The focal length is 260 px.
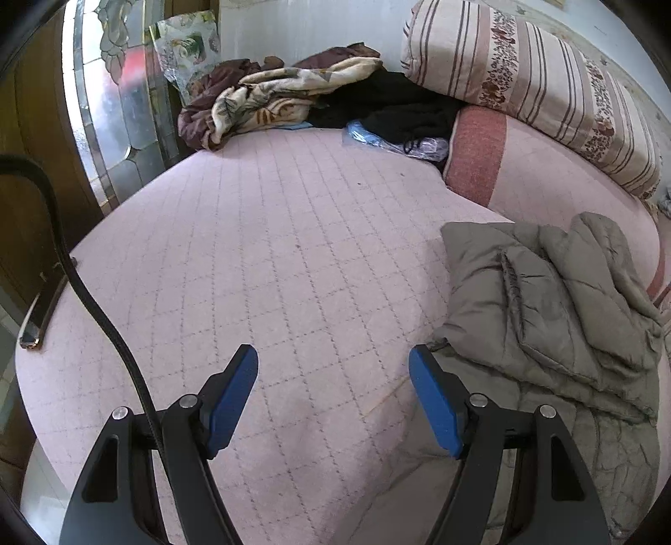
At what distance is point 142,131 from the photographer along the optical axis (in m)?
0.57

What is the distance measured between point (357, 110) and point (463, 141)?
267 mm

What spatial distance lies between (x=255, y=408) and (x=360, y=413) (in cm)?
8.5

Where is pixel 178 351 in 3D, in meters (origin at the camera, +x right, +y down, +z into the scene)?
(-0.145, 0.065, 0.205)

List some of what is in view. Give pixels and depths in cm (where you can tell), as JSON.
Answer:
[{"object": "striped bolster", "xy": [537, 84]}, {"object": "pink quilted bed", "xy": [273, 260], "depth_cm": 29.0}, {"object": "pink cushion roll", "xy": [545, 176]}, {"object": "grey-green quilted puffer jacket", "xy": [558, 319]}]

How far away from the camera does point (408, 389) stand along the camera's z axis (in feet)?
0.68

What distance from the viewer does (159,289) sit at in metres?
0.25

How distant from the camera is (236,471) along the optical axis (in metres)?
0.15

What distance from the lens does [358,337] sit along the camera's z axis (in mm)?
237

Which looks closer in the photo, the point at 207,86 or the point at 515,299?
the point at 515,299

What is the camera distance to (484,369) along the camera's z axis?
0.18 metres

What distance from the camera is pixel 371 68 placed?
48.3 cm

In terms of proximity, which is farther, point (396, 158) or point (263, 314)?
point (396, 158)

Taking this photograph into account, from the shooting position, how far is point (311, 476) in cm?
15.2

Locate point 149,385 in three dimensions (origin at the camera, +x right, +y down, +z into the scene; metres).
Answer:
(-0.167, 0.095, 0.177)

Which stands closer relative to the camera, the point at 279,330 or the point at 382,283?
the point at 279,330

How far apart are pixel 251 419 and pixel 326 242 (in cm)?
21.8

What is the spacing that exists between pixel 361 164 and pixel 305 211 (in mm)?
185
